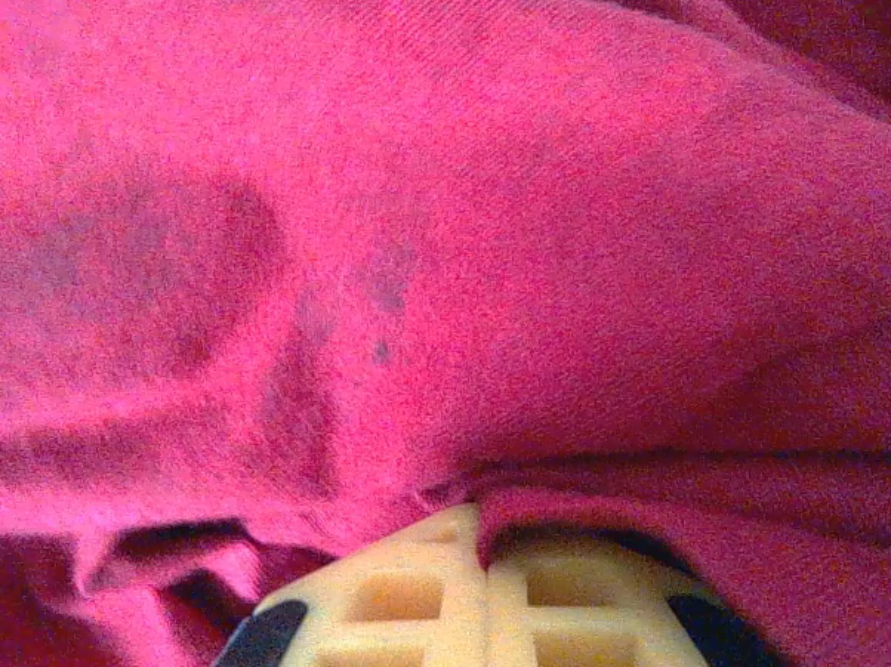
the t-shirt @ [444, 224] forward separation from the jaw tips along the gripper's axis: 0.011m
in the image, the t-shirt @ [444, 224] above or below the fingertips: above
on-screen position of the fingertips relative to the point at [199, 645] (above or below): above
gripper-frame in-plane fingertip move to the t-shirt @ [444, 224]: 0.006m left and 0.048m up
